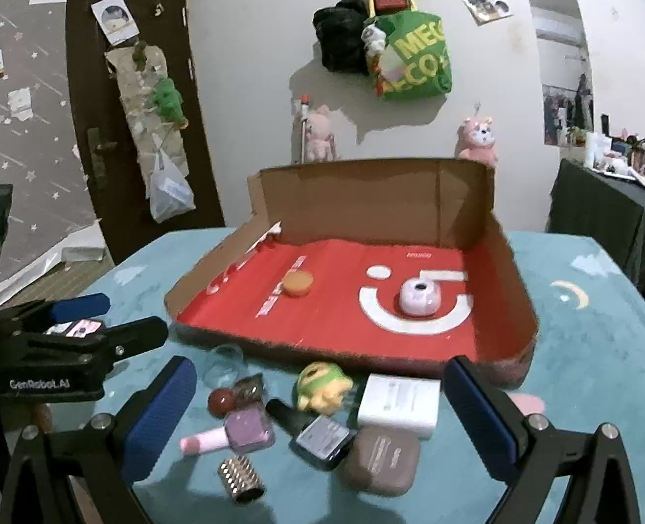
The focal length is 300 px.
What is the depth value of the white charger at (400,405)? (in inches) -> 7.7 inches
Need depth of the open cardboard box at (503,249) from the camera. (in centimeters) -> 28.2 centimeters
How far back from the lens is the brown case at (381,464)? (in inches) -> 6.3 inches
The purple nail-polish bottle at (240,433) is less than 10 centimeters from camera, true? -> Nope
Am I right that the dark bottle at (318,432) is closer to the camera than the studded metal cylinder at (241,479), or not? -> Nope
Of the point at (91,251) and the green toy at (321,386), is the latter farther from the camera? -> Nope
